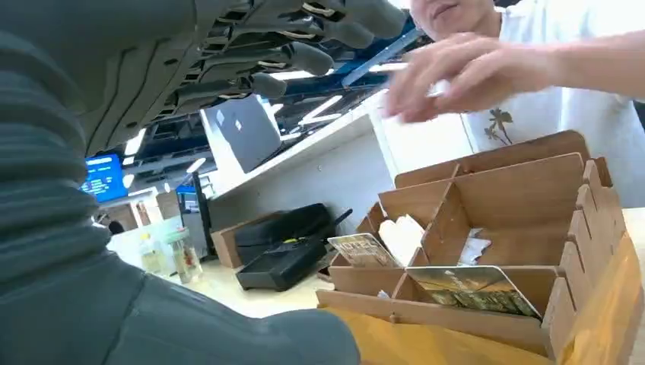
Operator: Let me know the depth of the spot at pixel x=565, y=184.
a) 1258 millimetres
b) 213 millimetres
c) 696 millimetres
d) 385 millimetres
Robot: b) 213 millimetres
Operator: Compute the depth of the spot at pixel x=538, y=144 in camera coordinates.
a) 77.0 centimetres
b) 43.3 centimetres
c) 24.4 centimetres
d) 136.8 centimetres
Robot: c) 24.4 centimetres
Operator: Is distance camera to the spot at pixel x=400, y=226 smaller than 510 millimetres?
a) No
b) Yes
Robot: b) Yes
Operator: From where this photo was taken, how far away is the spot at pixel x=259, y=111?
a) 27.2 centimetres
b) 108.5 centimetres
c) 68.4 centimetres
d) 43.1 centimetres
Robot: c) 68.4 centimetres
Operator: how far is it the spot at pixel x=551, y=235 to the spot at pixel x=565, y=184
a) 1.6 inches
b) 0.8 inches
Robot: a) 1.6 inches
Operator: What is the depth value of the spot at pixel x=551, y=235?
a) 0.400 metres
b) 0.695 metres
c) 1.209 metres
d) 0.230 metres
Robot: d) 0.230 metres
